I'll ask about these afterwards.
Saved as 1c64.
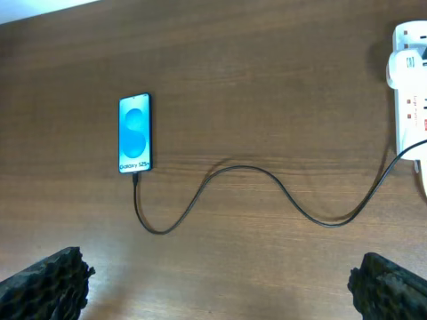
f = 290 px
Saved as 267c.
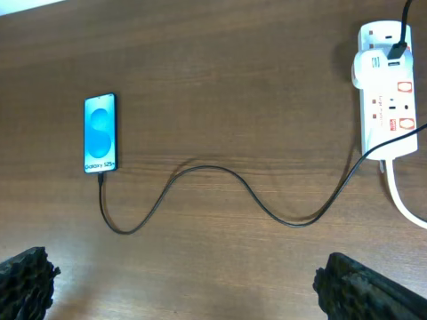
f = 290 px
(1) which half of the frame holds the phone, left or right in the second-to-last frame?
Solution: left
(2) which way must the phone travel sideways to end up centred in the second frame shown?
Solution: right
